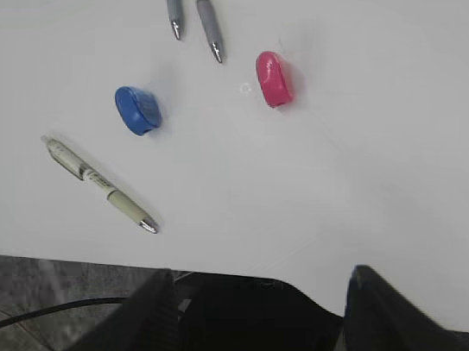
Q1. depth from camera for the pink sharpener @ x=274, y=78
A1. 30.7 cm.

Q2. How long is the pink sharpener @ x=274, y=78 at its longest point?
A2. 4.1 cm.

